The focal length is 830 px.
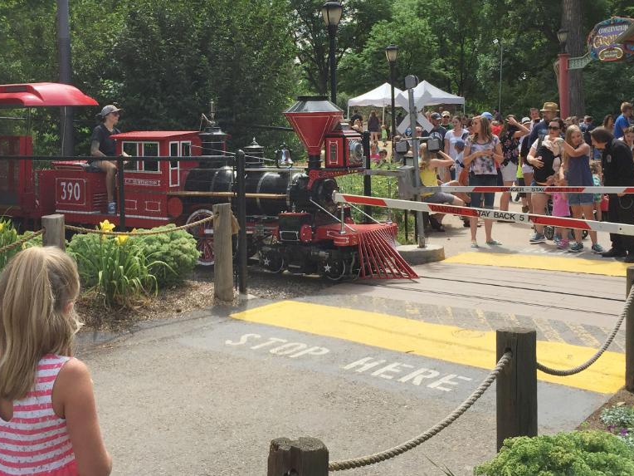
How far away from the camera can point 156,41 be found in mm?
20019

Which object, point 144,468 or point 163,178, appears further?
point 163,178

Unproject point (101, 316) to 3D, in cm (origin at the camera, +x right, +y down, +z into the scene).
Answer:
(-210, 77, 820)

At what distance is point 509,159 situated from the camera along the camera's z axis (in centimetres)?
1527

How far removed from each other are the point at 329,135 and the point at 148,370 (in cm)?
451

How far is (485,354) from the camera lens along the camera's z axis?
6.92m

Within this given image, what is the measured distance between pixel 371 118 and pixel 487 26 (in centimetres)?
896

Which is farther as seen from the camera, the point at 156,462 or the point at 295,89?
the point at 295,89

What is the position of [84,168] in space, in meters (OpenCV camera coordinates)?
(-3.47, -1.04, 12.57)

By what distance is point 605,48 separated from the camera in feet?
63.5

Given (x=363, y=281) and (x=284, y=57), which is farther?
(x=284, y=57)

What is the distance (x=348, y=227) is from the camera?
33.9ft

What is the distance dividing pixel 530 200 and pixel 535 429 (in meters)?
10.5

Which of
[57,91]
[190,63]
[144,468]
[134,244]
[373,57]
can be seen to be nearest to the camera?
[144,468]

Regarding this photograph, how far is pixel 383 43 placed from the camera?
193 ft

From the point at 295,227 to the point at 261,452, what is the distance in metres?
5.56

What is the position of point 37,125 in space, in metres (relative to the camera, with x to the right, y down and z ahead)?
(-6.99, -2.81, 21.16)

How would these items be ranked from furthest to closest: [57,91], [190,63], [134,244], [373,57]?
[373,57], [190,63], [57,91], [134,244]

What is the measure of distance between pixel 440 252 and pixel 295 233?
2478 mm

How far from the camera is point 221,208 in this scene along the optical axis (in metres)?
9.08

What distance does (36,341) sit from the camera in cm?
257

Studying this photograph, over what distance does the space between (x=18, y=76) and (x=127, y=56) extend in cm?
272

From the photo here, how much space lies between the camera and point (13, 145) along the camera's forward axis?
14.3 m
